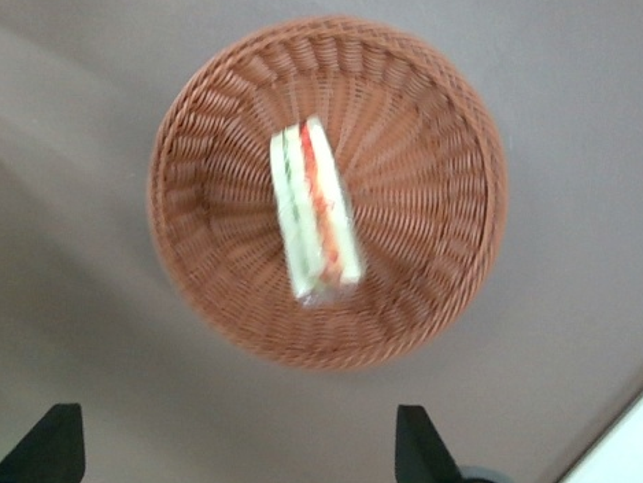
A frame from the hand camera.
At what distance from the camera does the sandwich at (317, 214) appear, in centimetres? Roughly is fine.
39 cm
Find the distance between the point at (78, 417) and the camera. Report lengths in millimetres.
145 mm
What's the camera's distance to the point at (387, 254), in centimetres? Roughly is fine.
49 cm
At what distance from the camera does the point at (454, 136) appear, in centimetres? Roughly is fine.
44 cm
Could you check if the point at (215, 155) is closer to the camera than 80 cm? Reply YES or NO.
YES
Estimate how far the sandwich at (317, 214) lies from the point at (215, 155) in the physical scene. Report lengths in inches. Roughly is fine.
5 in
